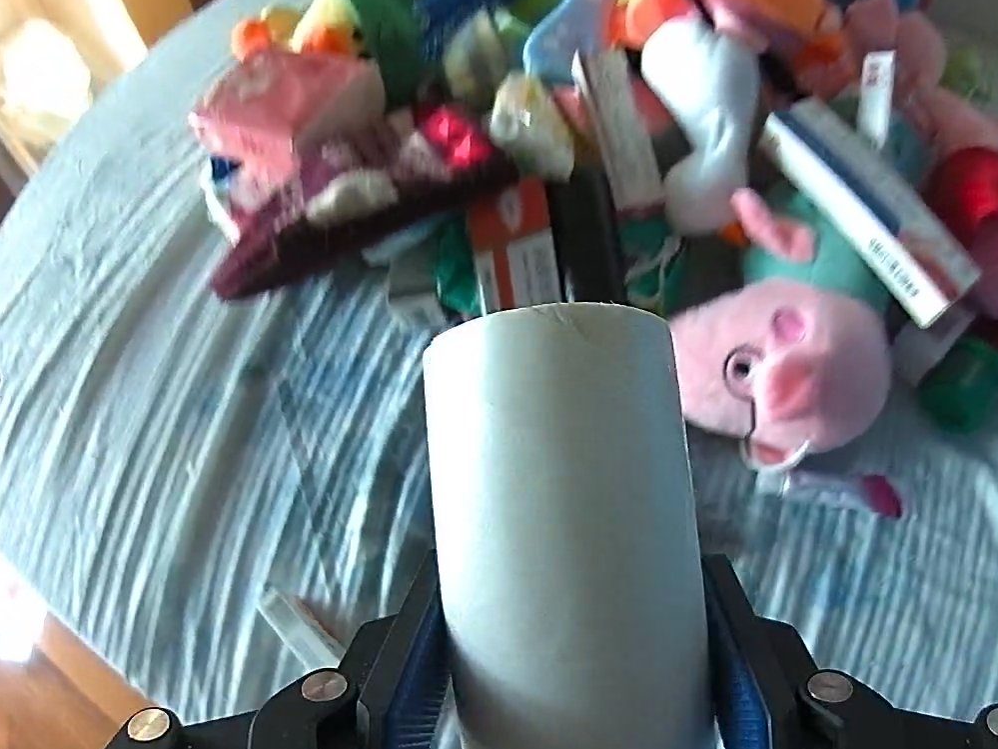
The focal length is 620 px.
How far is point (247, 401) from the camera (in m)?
0.36
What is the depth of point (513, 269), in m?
0.31
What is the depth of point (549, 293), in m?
0.31
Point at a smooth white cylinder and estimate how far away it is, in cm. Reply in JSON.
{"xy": [559, 466], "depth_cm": 9.0}
